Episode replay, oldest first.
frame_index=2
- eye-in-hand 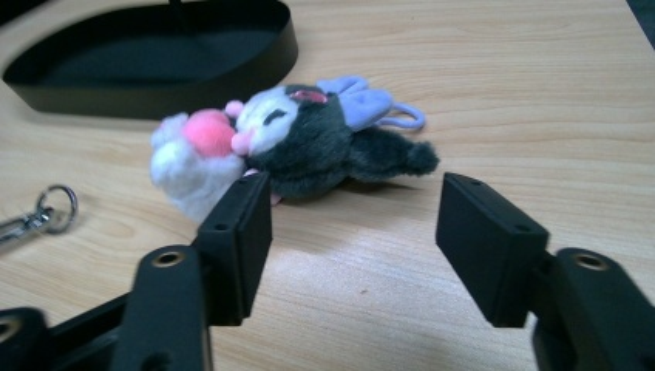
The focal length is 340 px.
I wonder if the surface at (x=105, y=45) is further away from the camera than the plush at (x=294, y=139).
Yes.
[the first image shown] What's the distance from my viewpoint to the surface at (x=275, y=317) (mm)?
141 mm.
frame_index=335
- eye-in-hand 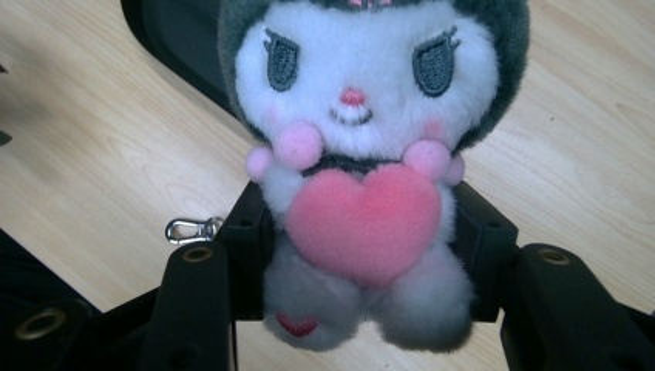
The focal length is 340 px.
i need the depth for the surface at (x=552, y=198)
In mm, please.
281 mm.
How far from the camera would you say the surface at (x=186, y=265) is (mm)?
66 mm.
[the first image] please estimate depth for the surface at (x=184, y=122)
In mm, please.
169 mm.
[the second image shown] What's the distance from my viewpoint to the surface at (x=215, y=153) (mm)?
311 mm.
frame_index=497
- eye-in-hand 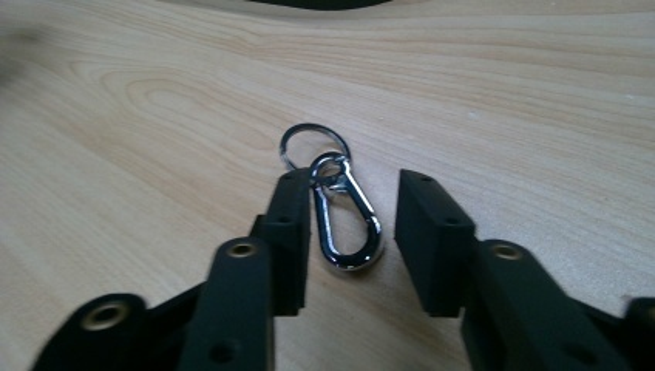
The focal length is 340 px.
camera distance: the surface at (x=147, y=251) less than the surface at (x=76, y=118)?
Yes.
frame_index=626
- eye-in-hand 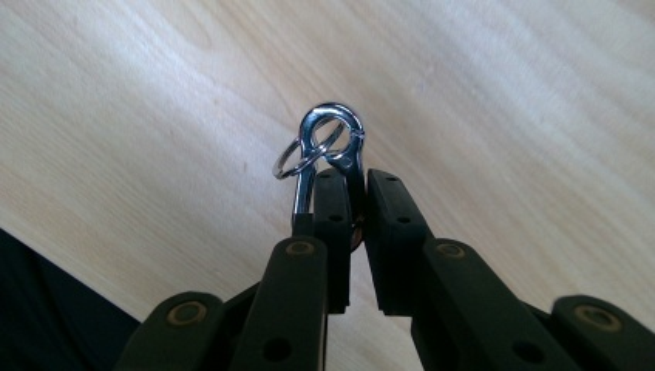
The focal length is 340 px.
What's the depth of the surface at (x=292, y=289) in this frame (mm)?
61 mm.
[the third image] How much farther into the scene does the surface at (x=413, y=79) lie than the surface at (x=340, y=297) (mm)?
41 mm.
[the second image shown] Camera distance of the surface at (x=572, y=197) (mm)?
280 mm.
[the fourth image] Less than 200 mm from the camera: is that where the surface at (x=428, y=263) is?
Yes.
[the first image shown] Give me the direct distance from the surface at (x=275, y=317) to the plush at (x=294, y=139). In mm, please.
78 mm.
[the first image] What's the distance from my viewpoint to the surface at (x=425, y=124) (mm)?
201 mm.
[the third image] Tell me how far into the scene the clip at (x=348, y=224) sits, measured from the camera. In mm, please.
125 mm.
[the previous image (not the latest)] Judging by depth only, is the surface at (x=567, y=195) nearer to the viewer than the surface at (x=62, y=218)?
Yes.
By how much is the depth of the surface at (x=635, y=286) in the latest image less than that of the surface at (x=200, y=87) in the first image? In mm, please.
66 mm.
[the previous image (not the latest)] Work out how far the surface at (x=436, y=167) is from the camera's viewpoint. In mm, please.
129 mm.
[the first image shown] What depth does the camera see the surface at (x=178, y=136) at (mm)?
159 mm.
